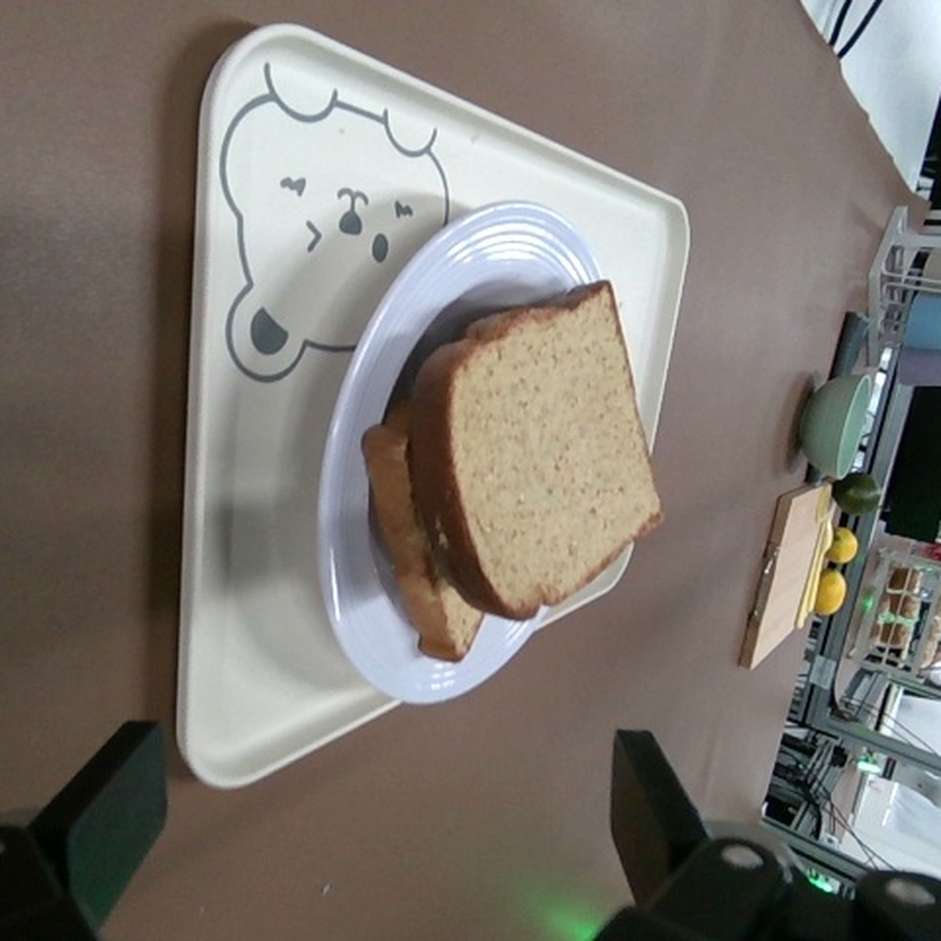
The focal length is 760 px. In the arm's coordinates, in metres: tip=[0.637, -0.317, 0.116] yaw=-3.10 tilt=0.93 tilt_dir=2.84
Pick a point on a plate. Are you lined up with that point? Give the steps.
Plate: at (512, 253)
Going straight down, the gripper lands at: (97, 599)
Error right in the picture ~ 0.181 m
Error up in the picture ~ 0.092 m
Picture right, in the arm's axes = (cos(yaw), sin(yaw)) = (cos(-3.10), sin(-3.10)) = (-0.999, -0.042)
Picture up, in the arm's axes = (-sin(yaw), cos(yaw)) = (0.042, -0.999)
Move = error right * picture right + error up * picture up = 0.181 * (-0.999, -0.042) + 0.092 * (0.042, -0.999) = (-0.177, -0.100) m
Goal = tip + move = (0.637, -0.317) + (-0.177, -0.100) = (0.460, -0.417) m
Length of the move = sqrt((-0.177)**2 + (-0.100)**2) = 0.203 m
Lined up (within 0.02 m)? 0.203 >= 0.02, so no
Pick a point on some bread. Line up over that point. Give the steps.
Bread: at (530, 449)
Going straight down, the gripper lands at: (97, 599)
Error right in the picture ~ 0.137 m
Error up in the picture ~ 0.025 m
Picture right, in the arm's axes = (cos(yaw), sin(yaw)) = (cos(-3.10), sin(-3.10)) = (-0.999, -0.042)
Picture up, in the arm's axes = (-sin(yaw), cos(yaw)) = (0.042, -0.999)
Move = error right * picture right + error up * picture up = 0.137 * (-0.999, -0.042) + 0.025 * (0.042, -0.999) = (-0.136, -0.031) m
Goal = tip + move = (0.637, -0.317) + (-0.136, -0.031) = (0.501, -0.348) m
Length of the move = sqrt((-0.136)**2 + (-0.031)**2) = 0.139 m
Lined up before the move (within 0.02 m)? 0.139 >= 0.02, so no
